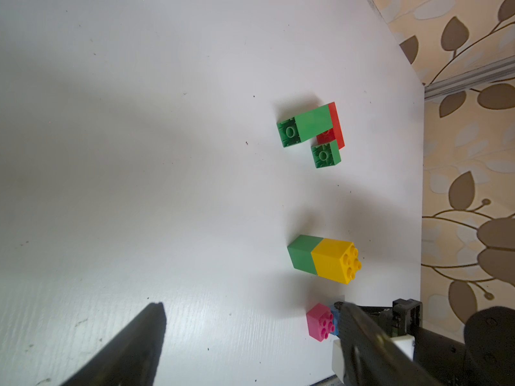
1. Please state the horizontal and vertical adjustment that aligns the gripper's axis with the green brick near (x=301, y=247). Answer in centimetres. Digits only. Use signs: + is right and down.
(6, 9)
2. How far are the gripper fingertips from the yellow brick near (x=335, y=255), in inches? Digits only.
7
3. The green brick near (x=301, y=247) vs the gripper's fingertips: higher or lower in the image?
higher
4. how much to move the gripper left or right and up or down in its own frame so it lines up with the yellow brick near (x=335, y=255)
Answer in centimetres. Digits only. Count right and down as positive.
(9, 8)
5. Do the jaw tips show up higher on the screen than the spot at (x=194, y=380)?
yes
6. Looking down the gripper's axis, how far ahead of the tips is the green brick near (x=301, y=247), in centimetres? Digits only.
15
